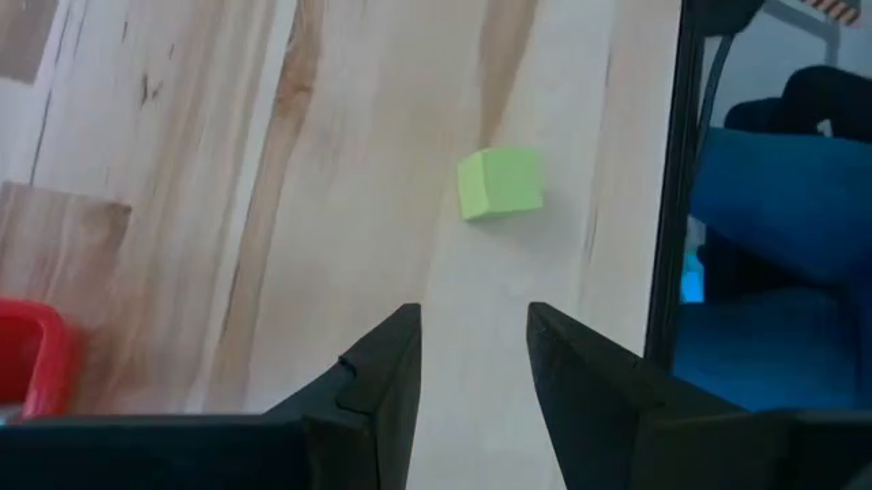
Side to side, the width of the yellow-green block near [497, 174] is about 4cm.
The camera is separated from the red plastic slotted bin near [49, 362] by 15cm.
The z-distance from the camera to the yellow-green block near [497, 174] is 20cm.
